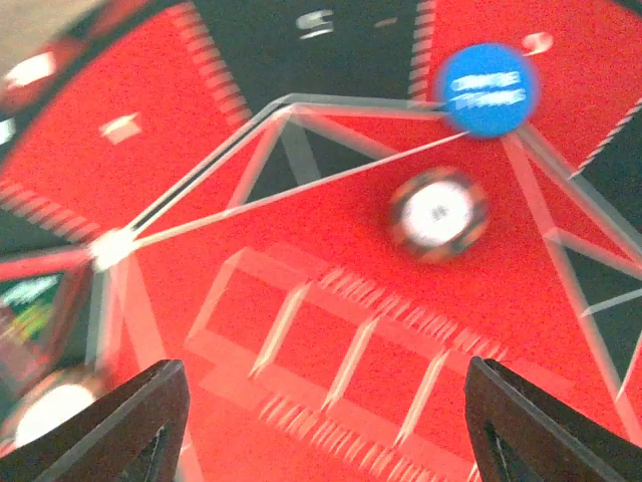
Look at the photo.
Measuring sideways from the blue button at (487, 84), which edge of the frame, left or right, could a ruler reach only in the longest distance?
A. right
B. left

B. left

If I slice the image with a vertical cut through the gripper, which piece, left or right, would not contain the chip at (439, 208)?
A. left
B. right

A. left

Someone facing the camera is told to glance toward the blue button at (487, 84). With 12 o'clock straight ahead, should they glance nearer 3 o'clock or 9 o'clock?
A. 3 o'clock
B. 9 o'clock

B. 9 o'clock

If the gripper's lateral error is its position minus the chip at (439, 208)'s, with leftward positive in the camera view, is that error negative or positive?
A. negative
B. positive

B. positive

